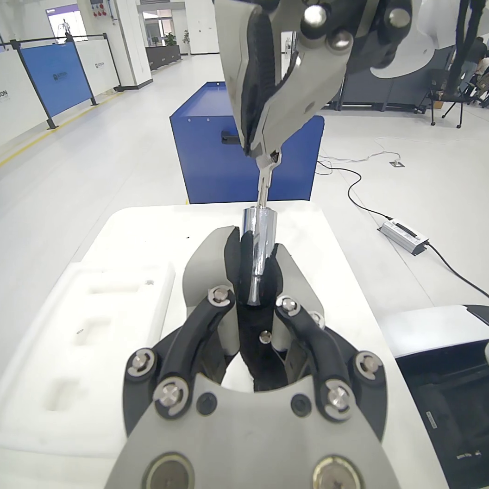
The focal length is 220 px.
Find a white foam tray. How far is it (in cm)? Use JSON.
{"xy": [57, 399], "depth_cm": 26.7}
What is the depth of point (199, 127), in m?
0.58
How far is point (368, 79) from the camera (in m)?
3.49
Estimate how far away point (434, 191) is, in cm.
190.1
